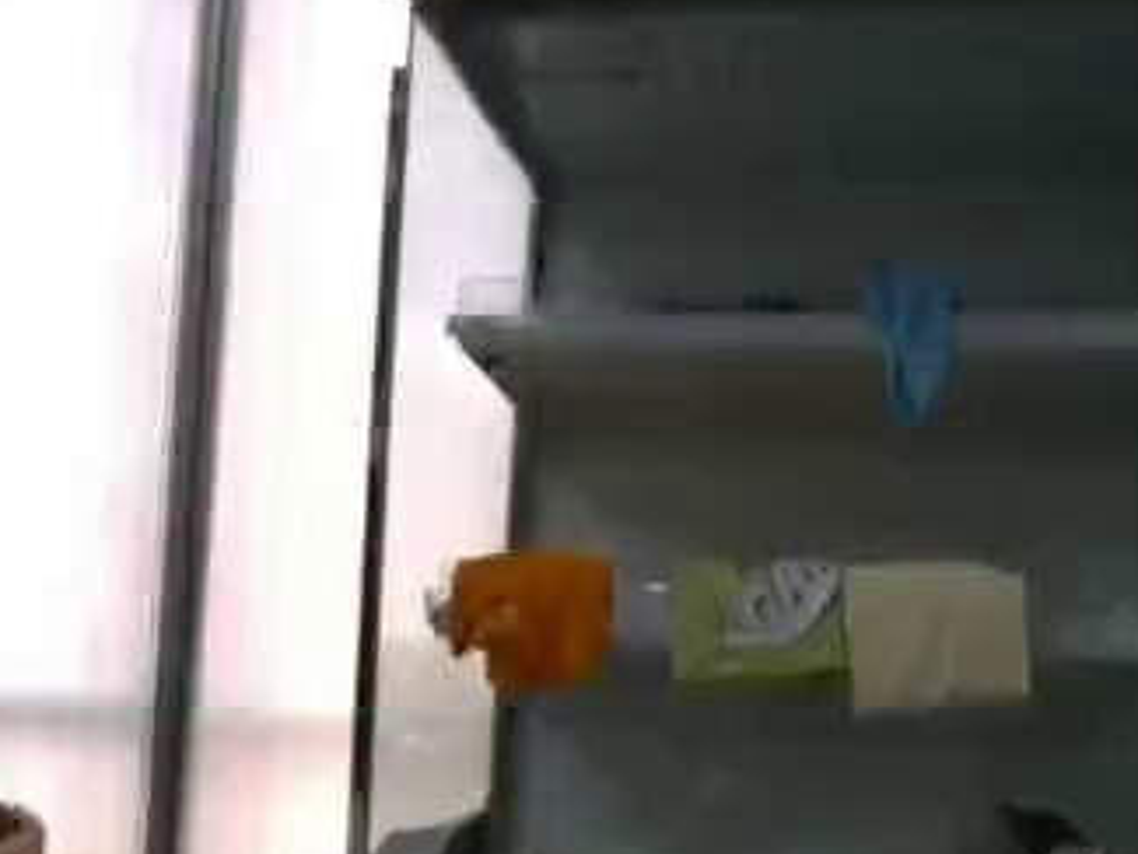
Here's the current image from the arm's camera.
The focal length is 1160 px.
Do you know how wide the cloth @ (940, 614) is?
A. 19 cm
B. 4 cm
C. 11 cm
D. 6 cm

A. 19 cm

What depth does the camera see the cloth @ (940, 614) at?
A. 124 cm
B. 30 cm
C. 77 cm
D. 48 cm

A. 124 cm

